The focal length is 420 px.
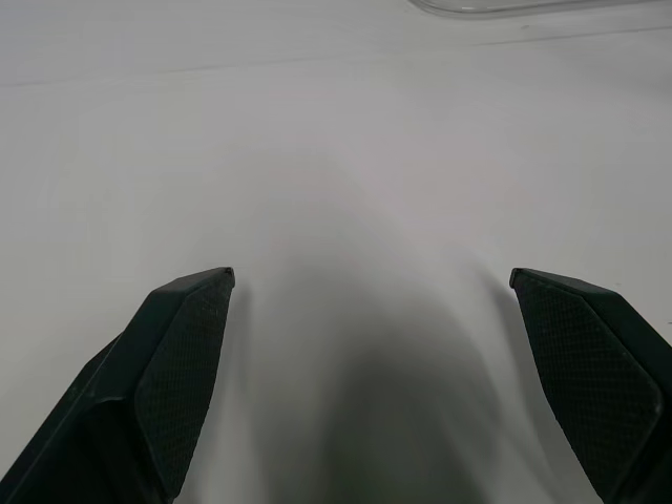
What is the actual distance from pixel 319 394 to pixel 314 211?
6.1cm

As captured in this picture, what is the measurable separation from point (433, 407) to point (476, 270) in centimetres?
4.4

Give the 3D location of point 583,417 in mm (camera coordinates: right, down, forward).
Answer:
(43, 28, 71)

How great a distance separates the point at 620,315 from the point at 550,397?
0.022 m

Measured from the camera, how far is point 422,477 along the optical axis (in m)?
0.087

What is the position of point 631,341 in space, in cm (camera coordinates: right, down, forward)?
(4.6, 1.4, 6.4)

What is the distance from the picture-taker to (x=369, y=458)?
0.089 metres

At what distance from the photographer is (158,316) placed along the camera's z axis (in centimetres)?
6.8

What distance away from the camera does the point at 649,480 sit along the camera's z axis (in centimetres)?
6.1

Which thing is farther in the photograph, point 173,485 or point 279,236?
point 279,236

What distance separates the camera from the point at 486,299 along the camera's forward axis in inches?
4.51

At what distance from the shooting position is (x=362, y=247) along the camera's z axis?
12.6cm

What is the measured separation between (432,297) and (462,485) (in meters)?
0.047

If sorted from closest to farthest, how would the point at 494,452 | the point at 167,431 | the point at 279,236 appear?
the point at 167,431, the point at 494,452, the point at 279,236

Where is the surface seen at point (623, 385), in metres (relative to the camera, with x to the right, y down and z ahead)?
(0.044, 0.020, 0.063)

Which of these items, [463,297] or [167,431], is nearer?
[167,431]

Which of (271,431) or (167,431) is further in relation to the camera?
(271,431)

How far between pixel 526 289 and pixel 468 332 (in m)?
0.022

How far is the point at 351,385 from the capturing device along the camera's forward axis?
0.324 ft

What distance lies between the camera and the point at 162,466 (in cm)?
6.3

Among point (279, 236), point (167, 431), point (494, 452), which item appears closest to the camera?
point (167, 431)

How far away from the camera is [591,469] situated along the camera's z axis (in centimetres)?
6.8

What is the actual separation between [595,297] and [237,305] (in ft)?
0.272
